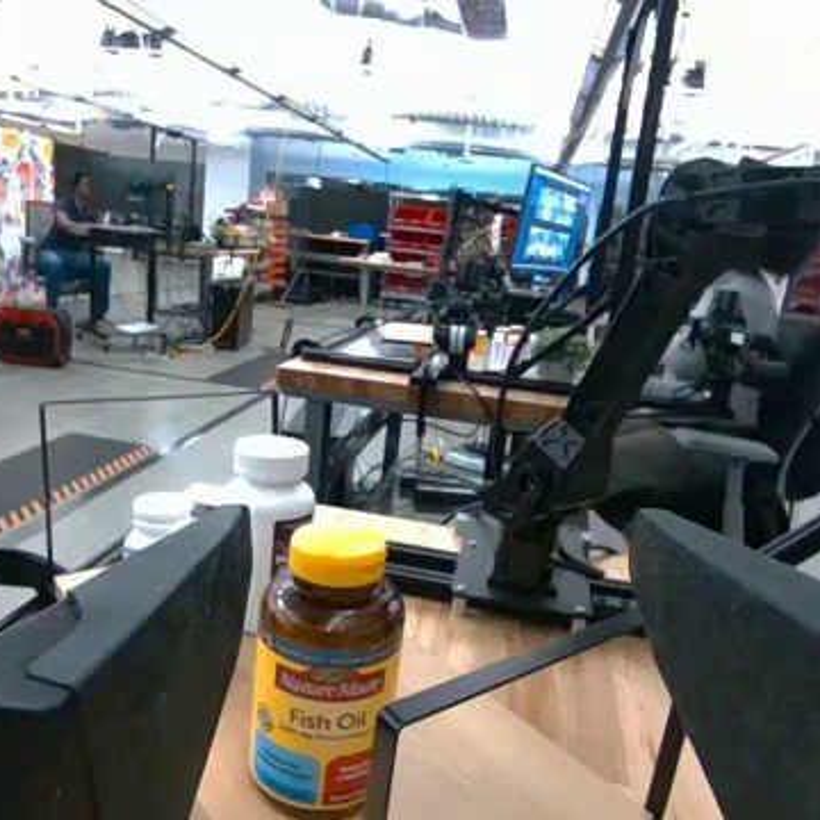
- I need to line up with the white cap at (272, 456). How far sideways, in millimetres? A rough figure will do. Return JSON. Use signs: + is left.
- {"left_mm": 92}
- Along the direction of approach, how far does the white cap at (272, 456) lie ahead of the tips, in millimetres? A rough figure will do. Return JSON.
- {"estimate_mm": 366}
